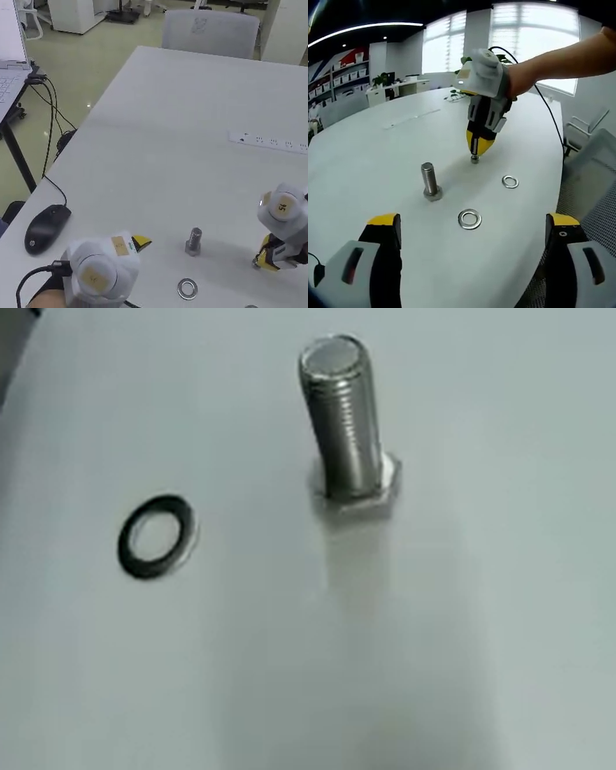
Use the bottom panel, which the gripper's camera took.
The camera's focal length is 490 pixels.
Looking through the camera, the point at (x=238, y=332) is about 0.24 m away.
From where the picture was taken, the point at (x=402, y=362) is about 0.21 m away.
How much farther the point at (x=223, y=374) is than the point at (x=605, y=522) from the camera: 0.07 m.
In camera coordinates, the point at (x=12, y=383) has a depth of 0.28 m.
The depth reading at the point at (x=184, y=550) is 0.18 m.
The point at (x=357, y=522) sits 0.17 m from the camera.
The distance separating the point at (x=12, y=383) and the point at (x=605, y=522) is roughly 0.35 m.
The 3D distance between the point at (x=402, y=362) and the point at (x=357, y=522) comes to 0.08 m.
